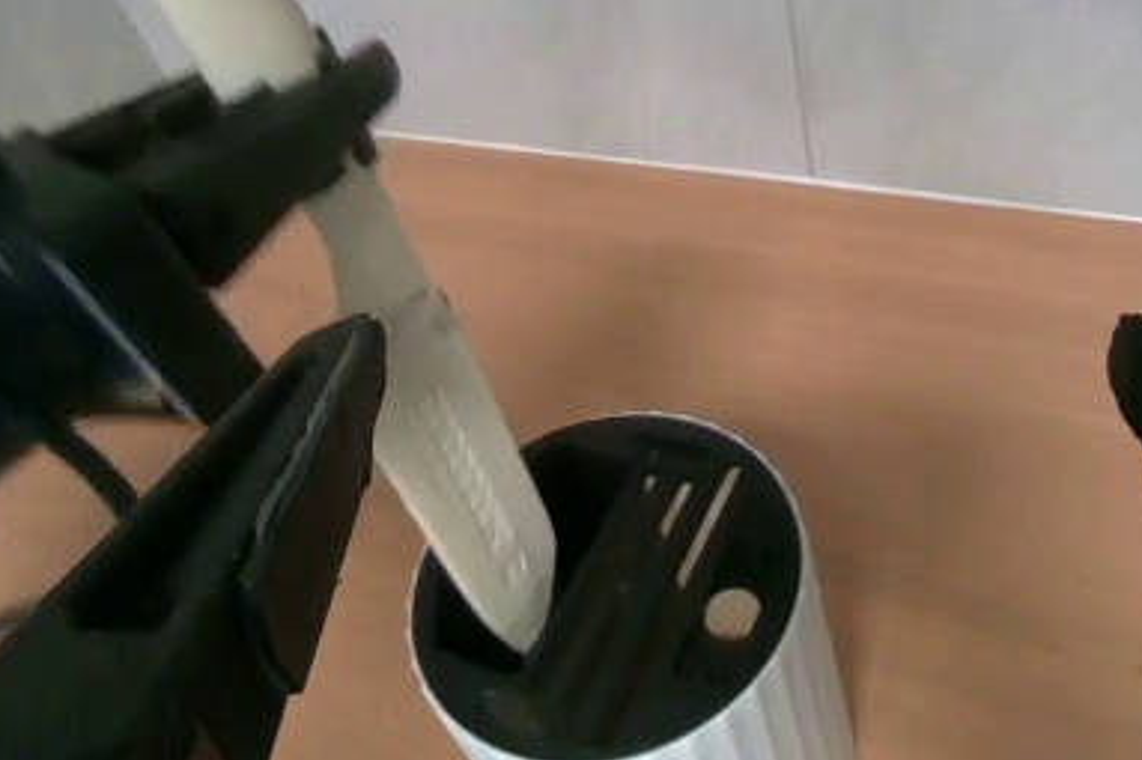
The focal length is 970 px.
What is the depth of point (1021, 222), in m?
0.741
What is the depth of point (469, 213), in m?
0.914
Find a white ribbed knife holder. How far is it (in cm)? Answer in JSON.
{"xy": [657, 737], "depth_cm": 30.5}
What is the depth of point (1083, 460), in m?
0.581
